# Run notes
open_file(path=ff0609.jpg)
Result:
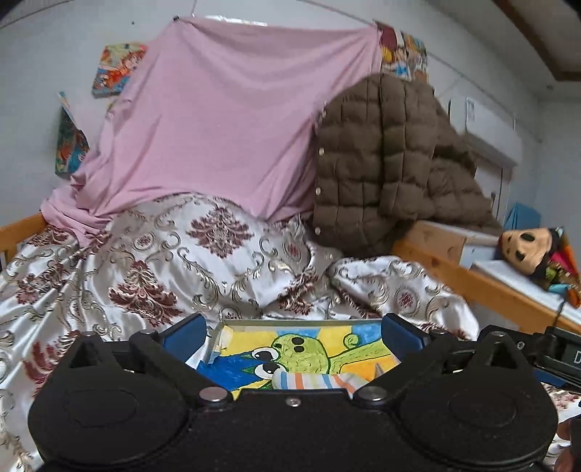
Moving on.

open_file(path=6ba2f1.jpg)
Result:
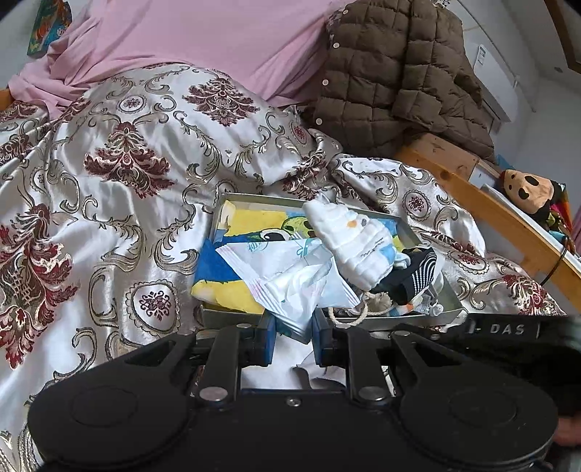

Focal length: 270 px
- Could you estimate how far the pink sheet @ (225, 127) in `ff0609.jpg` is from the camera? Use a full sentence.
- The photo places the pink sheet @ (225, 127) in `ff0609.jpg` at a depth of 38.5 inches.
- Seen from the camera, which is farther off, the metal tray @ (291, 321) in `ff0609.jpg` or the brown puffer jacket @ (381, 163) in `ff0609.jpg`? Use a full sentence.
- Checking the metal tray @ (291, 321) in `ff0609.jpg` against the brown puffer jacket @ (381, 163) in `ff0609.jpg`, the farther from the camera turns out to be the brown puffer jacket.
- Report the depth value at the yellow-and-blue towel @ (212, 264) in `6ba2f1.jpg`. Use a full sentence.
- The range from the camera to the yellow-and-blue towel @ (212, 264) in `6ba2f1.jpg` is 12.9 inches.
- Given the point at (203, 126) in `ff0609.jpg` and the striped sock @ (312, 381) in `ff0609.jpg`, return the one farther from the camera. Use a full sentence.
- Comparing the point at (203, 126) in `ff0609.jpg` with the striped sock @ (312, 381) in `ff0609.jpg`, the object at greater depth is the point at (203, 126) in `ff0609.jpg`.
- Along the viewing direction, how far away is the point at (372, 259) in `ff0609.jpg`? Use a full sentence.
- The camera is separated from the point at (372, 259) in `ff0609.jpg` by 30.8 inches.
